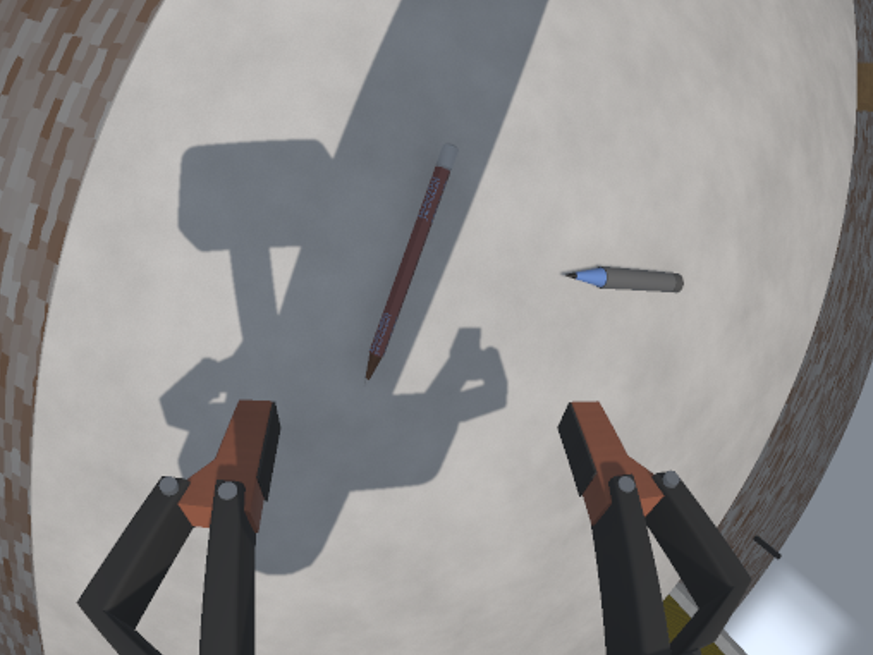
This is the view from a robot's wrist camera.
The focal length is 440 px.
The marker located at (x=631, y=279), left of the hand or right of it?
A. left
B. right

B.

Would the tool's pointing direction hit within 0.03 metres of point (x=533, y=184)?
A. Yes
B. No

B.

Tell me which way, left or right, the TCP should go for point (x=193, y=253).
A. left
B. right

A.

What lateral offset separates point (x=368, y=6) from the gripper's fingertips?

1.8 centimetres left.

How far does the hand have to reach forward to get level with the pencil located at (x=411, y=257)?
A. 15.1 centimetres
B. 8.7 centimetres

B.

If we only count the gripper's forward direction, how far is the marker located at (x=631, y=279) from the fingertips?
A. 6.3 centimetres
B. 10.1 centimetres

B.

